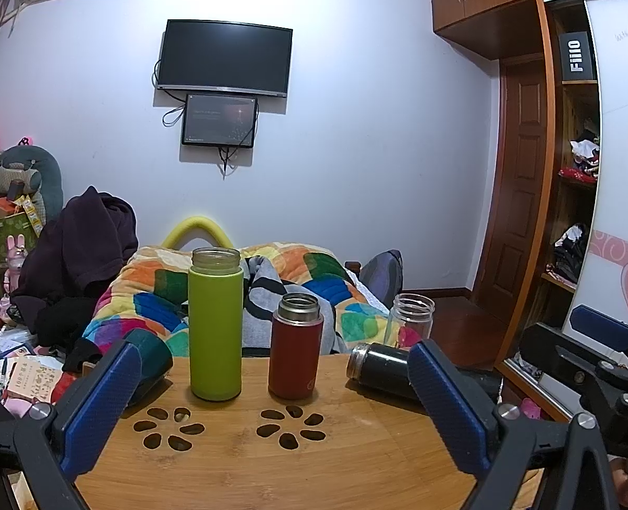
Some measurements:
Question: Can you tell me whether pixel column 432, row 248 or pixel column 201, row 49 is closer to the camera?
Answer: pixel column 201, row 49

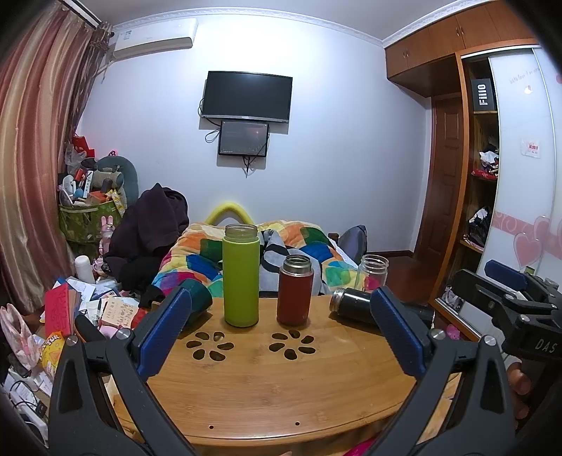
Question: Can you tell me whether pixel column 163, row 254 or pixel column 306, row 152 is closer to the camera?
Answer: pixel column 163, row 254

